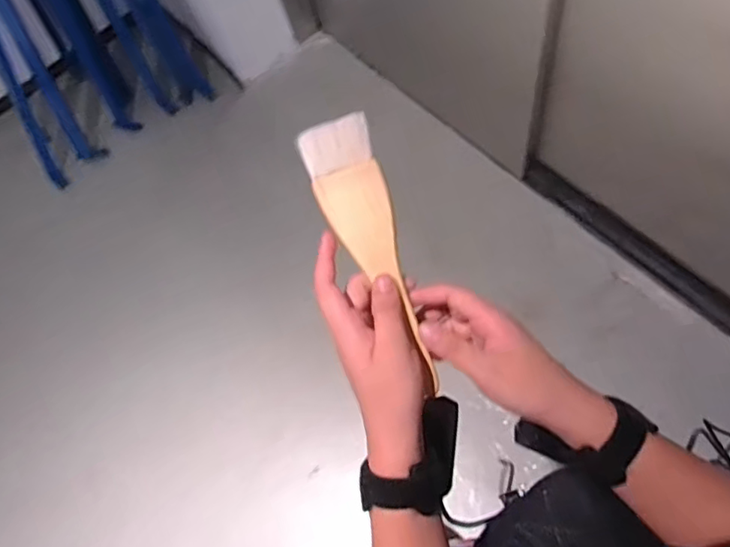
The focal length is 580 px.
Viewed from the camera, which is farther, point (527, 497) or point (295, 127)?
point (295, 127)

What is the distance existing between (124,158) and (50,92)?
312 mm

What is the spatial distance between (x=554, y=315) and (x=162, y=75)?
1.565 meters

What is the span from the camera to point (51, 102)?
195.5 centimetres

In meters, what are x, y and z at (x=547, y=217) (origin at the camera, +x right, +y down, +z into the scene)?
(0.526, -0.160, 1.652)

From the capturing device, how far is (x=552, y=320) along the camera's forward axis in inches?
56.71

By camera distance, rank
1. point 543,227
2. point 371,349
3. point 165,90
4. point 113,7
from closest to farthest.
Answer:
1. point 371,349
2. point 543,227
3. point 113,7
4. point 165,90

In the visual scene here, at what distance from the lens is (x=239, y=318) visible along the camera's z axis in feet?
7.862

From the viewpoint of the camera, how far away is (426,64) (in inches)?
69.28

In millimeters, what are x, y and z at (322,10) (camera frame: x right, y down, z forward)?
(-141, -874, 1910)

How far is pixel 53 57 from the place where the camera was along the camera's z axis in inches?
85.60

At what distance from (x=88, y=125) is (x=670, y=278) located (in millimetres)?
1907

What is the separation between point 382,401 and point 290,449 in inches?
48.14

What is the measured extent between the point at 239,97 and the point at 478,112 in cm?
95.2

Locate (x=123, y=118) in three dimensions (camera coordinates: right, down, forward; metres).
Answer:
(-0.848, -0.546, 2.057)

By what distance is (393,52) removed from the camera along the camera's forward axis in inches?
72.03

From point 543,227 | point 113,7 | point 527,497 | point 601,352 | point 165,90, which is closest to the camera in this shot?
point 527,497

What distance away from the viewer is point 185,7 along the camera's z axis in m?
1.992

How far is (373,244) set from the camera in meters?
0.406

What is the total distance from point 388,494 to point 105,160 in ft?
6.696

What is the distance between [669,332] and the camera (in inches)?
56.37

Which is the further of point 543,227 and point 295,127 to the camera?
point 295,127

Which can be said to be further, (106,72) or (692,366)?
(106,72)
